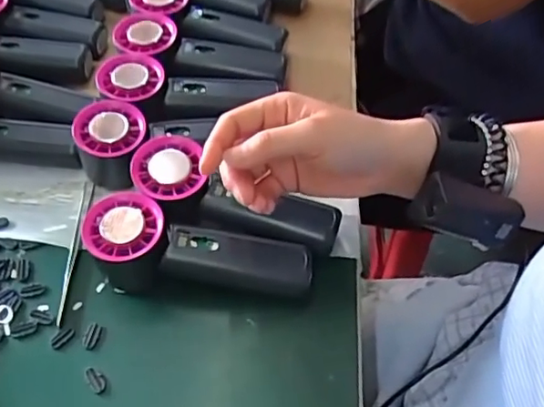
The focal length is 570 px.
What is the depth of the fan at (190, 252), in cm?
41.4
